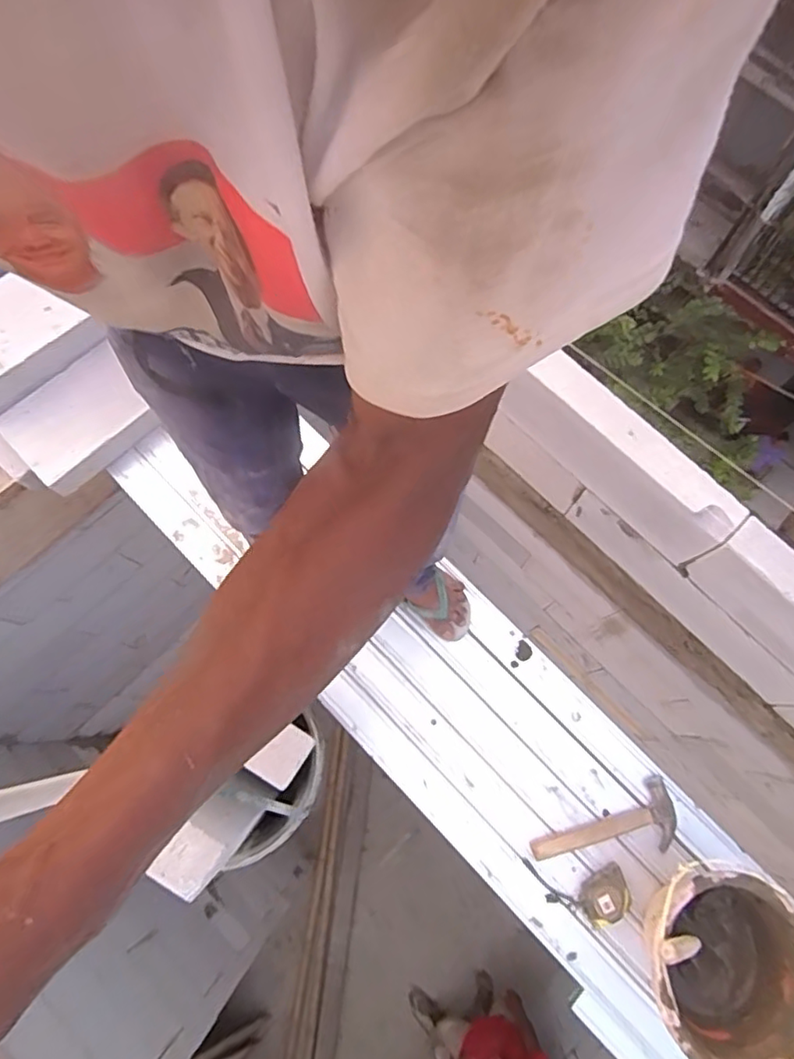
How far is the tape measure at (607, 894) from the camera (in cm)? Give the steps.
Endpoints: (578, 907), (625, 879)
Physical size ~ 10.3 cm
Apparent size = sqrt((625 - 578)**2 + (907 - 879)**2) = 55 px
Focal length ~ 600 px
Depth = focal length * physical size / apparent size = 600 * 10.3 / 55 = 112.4 cm
